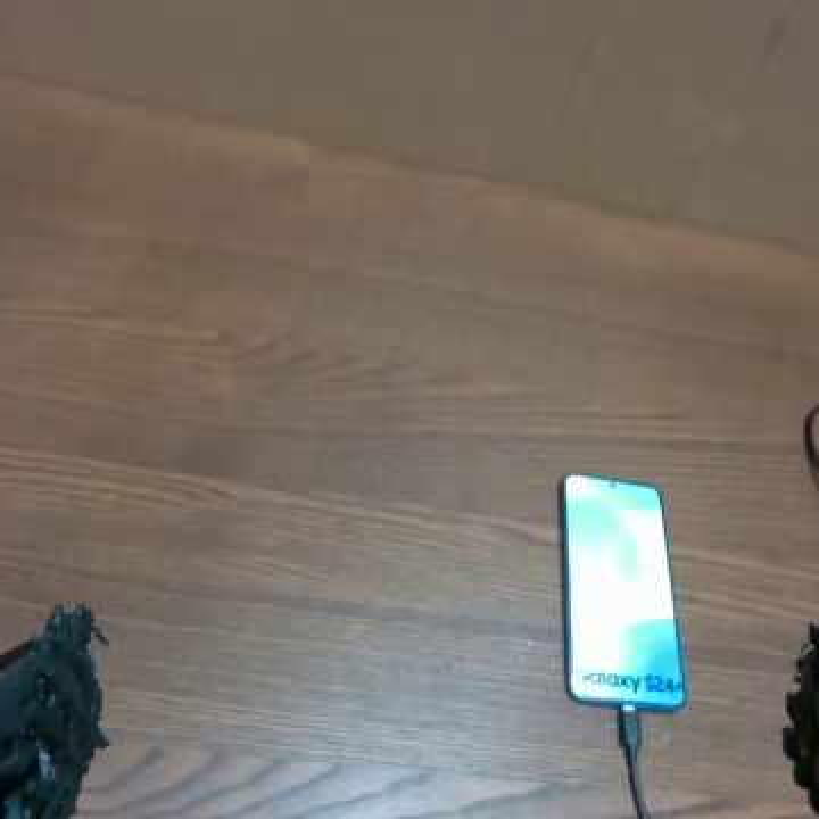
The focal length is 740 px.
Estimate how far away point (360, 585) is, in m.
0.457
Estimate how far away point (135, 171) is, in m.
0.620
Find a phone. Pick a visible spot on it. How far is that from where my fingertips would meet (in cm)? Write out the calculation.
Where the fingertips would meet: at (449, 672), depth ~ 9.5 cm
Phone: at (624, 638), depth ~ 46.9 cm
Forward = object depth - fingertip depth = 46.9 - 9.5 = 37.4 cm
Right of the fingertips ~ 10.7 cm
Down from the fingertips ~ 11.1 cm
Total distance = sqrt(forward**2 + right**2 + down**2) = sqrt(37.4**2 + 10.7**2 + 11.1**2) = 40.5 cm
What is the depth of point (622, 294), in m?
0.671
